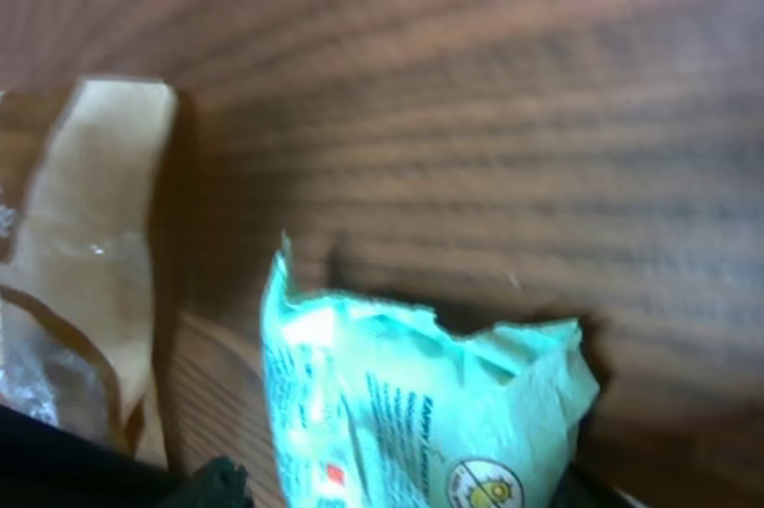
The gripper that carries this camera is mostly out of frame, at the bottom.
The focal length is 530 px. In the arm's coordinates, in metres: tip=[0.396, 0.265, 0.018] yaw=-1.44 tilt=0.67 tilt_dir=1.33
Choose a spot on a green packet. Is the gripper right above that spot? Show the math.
Green packet: at (425, 417)
Going straight down, the gripper lands at: (420, 481)
Error right in the picture ≈ 0.001 m
Error up in the picture ≈ 0.013 m
Picture right, in the arm's axes = (cos(yaw), sin(yaw)) = (cos(-1.44), sin(-1.44)) = (0.130, -0.991)
Picture up, in the arm's axes = (-sin(yaw), cos(yaw)) = (0.991, 0.130)
Move = error right × picture right + error up × picture up = 0.001 × (0.130, -0.991) + 0.013 × (0.991, 0.130) = (0.013, 0.001) m
Goal = tip + move = (0.396, 0.265) + (0.013, 0.001) = (0.409, 0.266) m
Distance to move = √(0.013² + 0.001²) = 0.013 m
Lined up (within 0.02 m)? 0.013 < 0.02, so yes
